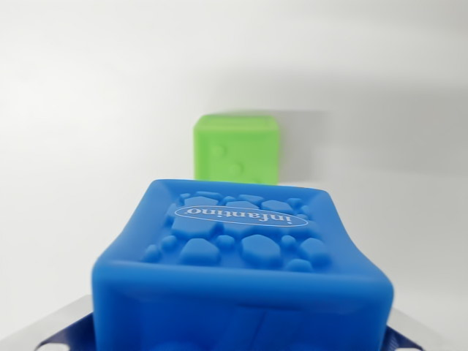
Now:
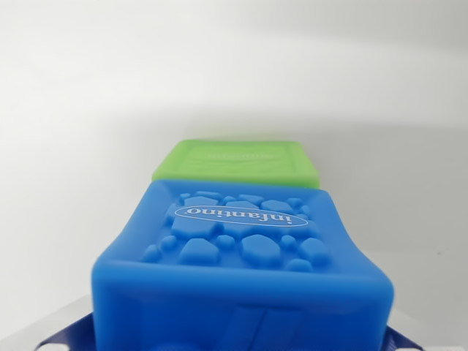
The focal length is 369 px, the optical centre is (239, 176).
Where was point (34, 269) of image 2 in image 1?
[111, 195]
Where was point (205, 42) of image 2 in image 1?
[219, 57]
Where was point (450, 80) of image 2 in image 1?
[359, 79]
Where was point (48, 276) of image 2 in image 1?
[119, 200]
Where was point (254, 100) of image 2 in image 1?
[246, 91]
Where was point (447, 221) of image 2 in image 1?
[362, 164]
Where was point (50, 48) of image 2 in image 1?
[129, 60]
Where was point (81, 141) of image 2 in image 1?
[144, 115]
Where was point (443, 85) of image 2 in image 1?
[355, 82]
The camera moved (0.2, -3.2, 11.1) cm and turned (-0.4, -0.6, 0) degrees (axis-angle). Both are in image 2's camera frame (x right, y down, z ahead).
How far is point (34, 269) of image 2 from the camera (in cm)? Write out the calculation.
Same point in image 1: (111, 195)
Lens distortion: small
Corrected for the turn = (111, 195) rotated by (0.4, 0.6, 0) degrees = (115, 192)
Parallax in x = 115 - 34 = 81 px
Pixels from centre = 115 - 239 = -124 px
Depth = (focal length * move right - pixels from centre * move ahead) / parallax = (369 * 0.2 - (-124) * 11.1) / 81 = (73.8 - (-1376.4)) / 81 = 1450.2 / 81 = 17.9 cm
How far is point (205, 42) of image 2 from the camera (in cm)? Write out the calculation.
Same point in image 1: (219, 57)
Lens distortion: small
Corrected for the turn = (219, 57) rotated by (0.4, 0.6, 0) degrees = (223, 54)
Parallax in x = 223 - 205 = 18 px
Pixels from centre = 223 - 239 = -16 px
Depth = (focal length * move right - pixels from centre * move ahead) / parallax = (369 * 0.2 - (-16) * 11.1) / 18 = (73.8 - (-177.6)) / 18 = 251.4 / 18 = 14.0 cm
